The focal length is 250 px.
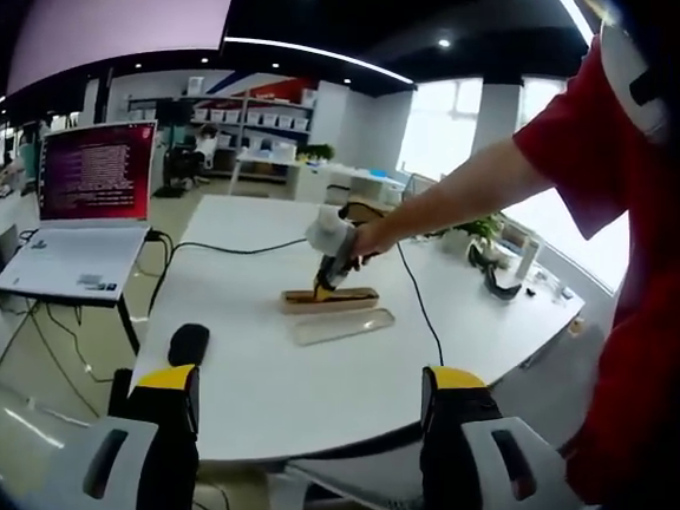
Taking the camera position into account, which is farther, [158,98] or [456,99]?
[158,98]

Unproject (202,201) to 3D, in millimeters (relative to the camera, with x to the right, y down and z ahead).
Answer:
(-635, -253, 1018)

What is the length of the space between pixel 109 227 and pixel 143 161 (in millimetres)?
171

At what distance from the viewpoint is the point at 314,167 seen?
10.442 feet

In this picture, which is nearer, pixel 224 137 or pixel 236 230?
pixel 236 230

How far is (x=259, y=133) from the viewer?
5.045 m

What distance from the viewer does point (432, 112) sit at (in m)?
3.752

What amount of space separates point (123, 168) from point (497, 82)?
388.1 cm

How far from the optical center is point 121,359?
35.50 inches

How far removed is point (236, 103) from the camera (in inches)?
183.97

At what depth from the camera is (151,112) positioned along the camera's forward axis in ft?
12.713

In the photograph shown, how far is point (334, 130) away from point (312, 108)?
798mm

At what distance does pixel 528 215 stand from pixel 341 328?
279.9 cm

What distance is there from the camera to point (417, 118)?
4.159 metres

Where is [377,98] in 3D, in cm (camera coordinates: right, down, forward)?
(102.9, -398.8, 545.9)

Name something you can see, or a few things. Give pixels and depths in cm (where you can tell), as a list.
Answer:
- laptop (80,223)
- mouse (189,344): 32.7 cm
- case (332,302): 54.7 cm

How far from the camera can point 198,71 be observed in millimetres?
4049

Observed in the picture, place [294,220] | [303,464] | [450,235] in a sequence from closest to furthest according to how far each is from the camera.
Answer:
1. [303,464]
2. [294,220]
3. [450,235]
